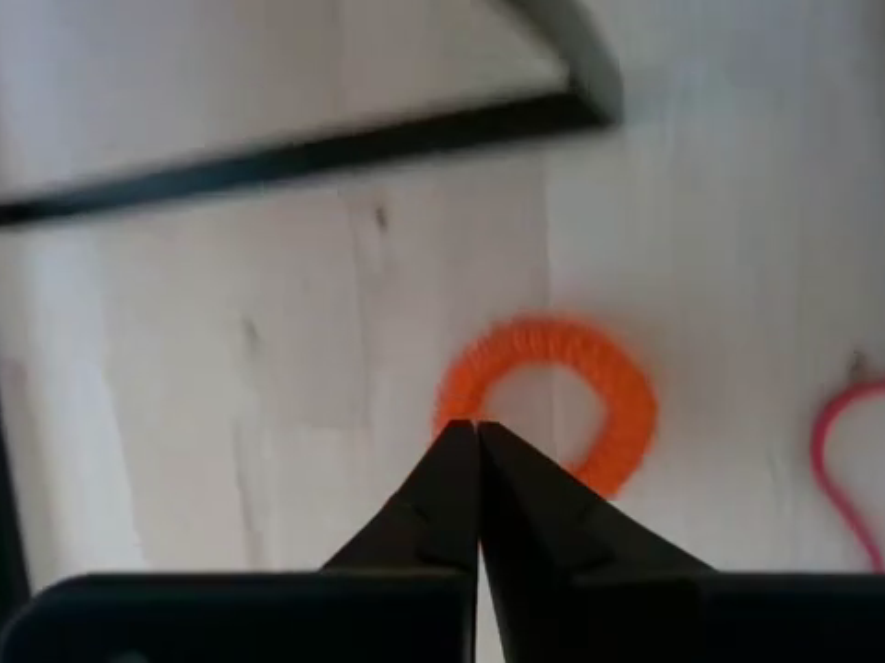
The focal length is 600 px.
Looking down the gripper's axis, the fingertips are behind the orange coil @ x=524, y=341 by 3 cm.
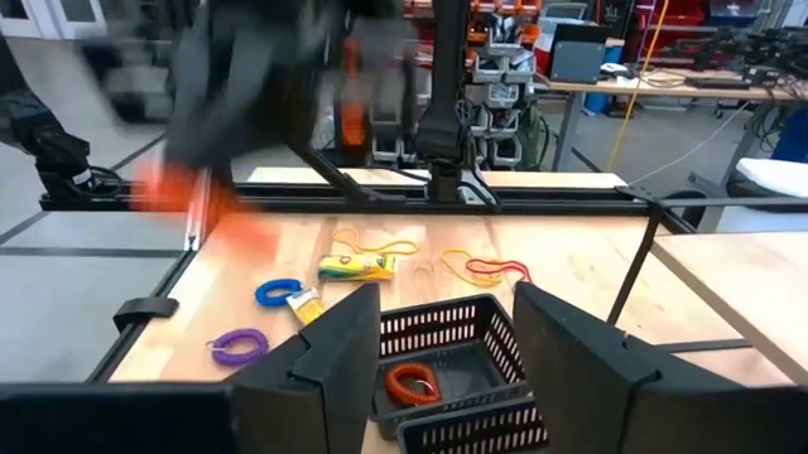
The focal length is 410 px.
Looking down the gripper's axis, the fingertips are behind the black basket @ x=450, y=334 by 26 cm.
